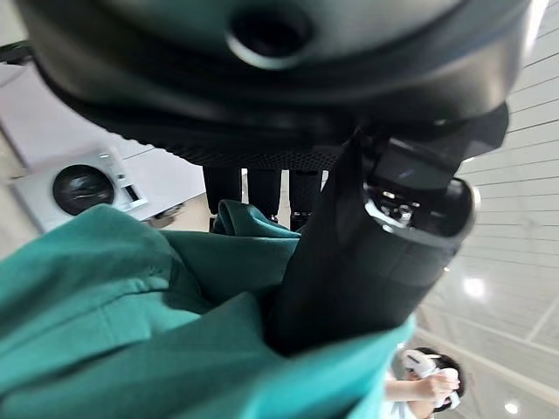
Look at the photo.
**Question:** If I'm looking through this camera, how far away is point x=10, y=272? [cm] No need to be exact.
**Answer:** That's 9 centimetres.

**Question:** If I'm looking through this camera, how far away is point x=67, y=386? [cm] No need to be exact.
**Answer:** That's 7 centimetres.

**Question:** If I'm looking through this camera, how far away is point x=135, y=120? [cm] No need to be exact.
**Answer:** That's 7 centimetres.

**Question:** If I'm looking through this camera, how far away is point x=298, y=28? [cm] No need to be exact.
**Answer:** That's 5 centimetres.

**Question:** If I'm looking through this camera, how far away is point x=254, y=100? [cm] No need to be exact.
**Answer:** That's 6 centimetres.

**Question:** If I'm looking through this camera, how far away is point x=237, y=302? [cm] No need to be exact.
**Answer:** That's 8 centimetres.

